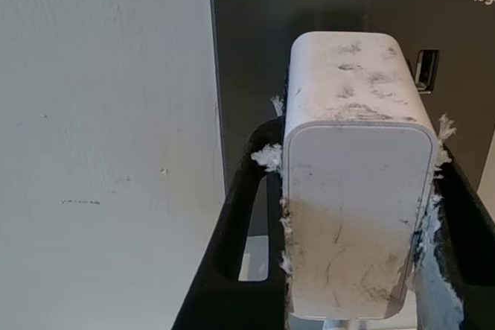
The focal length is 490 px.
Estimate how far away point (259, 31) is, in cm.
12.3
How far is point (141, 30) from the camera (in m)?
0.13
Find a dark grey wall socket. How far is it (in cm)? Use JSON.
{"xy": [452, 10], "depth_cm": 12.3}
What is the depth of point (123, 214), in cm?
16.3
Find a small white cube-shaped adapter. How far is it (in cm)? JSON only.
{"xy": [359, 141], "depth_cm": 9.0}
